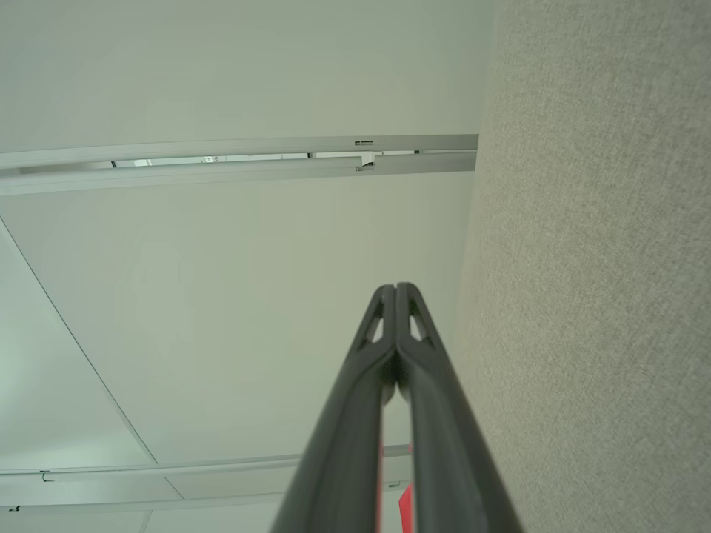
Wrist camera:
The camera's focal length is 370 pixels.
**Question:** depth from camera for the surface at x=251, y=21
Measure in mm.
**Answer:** about 614 mm

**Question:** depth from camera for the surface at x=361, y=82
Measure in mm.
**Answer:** about 663 mm

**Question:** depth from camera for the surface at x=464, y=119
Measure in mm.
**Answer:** about 695 mm

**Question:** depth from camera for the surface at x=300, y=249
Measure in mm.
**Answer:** about 838 mm

